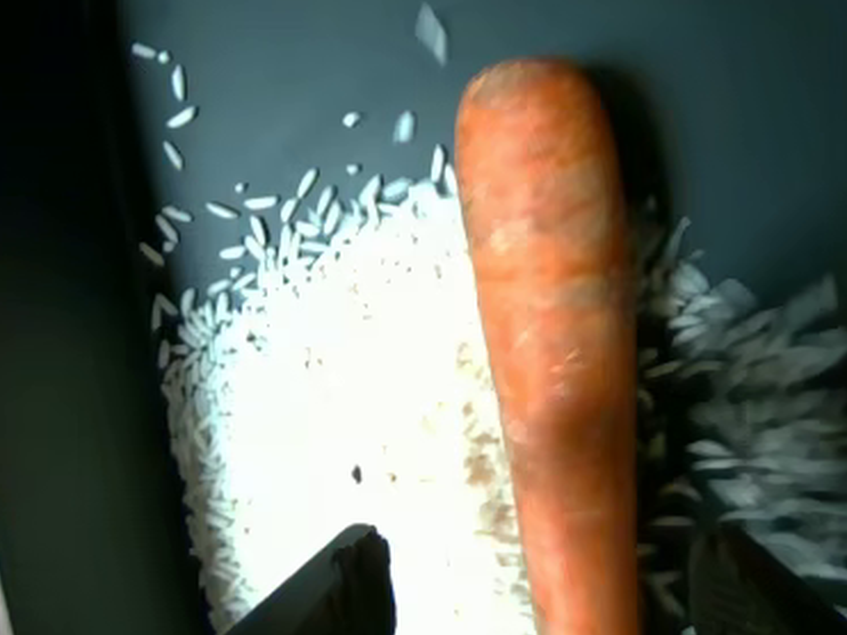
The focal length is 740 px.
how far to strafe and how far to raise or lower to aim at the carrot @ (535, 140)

Right by 0.001 m, then up by 0.041 m.

